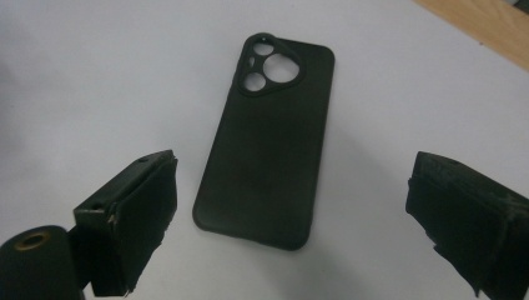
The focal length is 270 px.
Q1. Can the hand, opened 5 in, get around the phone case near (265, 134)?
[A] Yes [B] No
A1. [A] Yes

